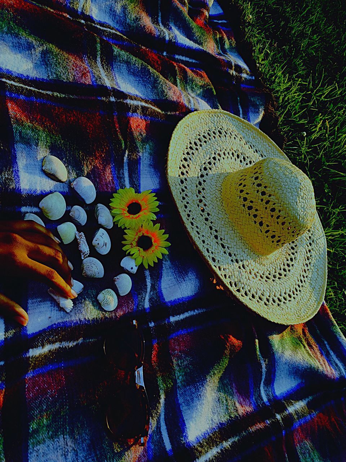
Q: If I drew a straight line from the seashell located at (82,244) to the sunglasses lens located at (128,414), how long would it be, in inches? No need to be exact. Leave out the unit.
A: 9
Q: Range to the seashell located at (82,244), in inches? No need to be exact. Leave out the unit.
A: 24
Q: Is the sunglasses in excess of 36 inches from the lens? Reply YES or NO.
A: NO.
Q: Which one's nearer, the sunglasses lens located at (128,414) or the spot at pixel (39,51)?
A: sunglasses lens located at (128,414)
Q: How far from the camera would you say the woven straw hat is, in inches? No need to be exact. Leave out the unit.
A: 25
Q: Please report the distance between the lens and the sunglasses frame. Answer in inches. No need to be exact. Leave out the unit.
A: 23
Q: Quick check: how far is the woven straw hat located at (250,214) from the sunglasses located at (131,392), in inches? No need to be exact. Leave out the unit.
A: 11
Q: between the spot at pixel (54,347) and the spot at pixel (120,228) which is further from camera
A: spot at pixel (120,228)
